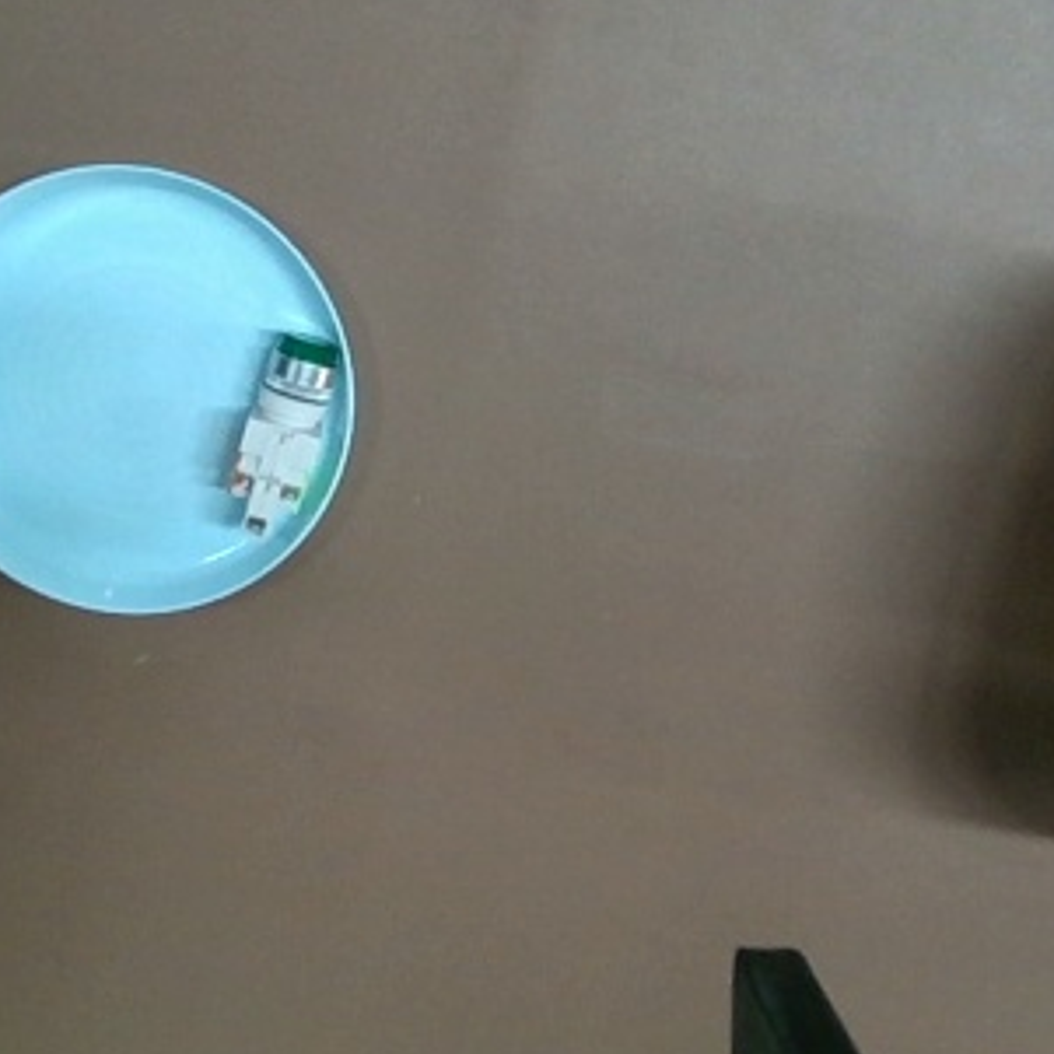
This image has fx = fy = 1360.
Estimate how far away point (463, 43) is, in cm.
53.4
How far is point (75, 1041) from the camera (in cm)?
64.0
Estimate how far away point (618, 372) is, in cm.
56.5
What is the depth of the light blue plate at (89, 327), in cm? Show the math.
Physical size ~ 18.4 cm
Opposite edges: (127, 166), (127, 611)
Size in the image = 611 - 166 = 445 px
Depth = focal length * physical size / size in the image = 1360 * 18.4 / 445 = 56.2 cm
